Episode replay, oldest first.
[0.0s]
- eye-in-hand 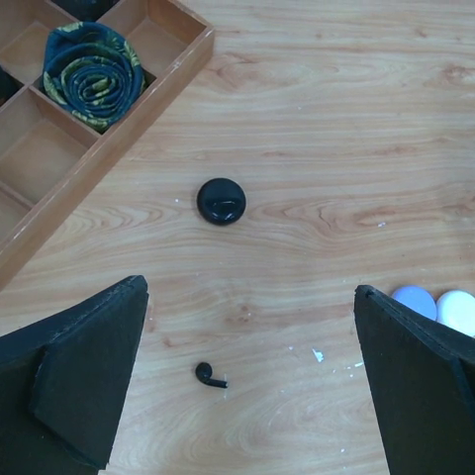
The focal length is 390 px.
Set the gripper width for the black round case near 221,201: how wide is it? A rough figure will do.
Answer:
about 5 cm
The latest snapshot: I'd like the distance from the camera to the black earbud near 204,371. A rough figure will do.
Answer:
about 35 cm
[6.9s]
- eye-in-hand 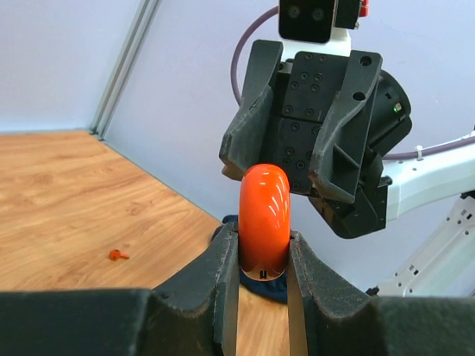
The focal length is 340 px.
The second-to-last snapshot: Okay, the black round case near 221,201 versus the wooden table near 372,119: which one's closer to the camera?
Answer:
the black round case
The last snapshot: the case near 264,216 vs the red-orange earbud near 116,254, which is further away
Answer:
the red-orange earbud
